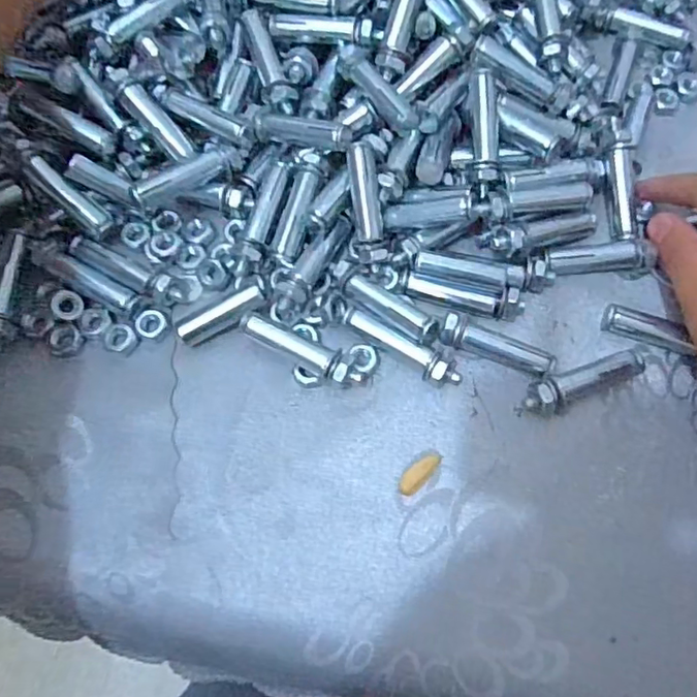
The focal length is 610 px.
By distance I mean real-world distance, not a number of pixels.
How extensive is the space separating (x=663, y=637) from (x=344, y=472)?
0.14 m

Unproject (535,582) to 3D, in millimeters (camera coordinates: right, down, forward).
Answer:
(73, 92, 234)

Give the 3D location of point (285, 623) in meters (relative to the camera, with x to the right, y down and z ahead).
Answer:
(-0.023, 0.104, 0.233)

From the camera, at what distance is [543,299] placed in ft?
0.90

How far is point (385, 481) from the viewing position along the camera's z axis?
0.812 feet

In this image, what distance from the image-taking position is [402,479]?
246mm

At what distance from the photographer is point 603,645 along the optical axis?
8.83 inches

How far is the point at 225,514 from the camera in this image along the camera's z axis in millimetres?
247

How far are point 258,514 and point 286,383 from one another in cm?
5.5

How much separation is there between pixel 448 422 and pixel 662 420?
0.09 m

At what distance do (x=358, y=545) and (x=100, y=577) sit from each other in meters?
0.10

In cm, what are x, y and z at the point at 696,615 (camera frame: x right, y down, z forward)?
(13.4, 10.3, 22.6)

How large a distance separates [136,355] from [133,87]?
120mm

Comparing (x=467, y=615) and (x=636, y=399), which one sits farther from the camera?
(x=636, y=399)

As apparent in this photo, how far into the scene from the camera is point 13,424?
0.26 meters

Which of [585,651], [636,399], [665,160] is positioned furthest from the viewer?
[665,160]

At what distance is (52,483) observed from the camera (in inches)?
9.95

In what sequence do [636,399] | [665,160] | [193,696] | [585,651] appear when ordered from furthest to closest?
[193,696] > [665,160] > [636,399] > [585,651]

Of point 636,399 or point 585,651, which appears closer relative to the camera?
point 585,651

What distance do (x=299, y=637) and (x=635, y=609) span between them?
0.13 m

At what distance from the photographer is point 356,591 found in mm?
234

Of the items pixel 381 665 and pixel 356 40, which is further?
pixel 356 40

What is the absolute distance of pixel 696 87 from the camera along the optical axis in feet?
1.01
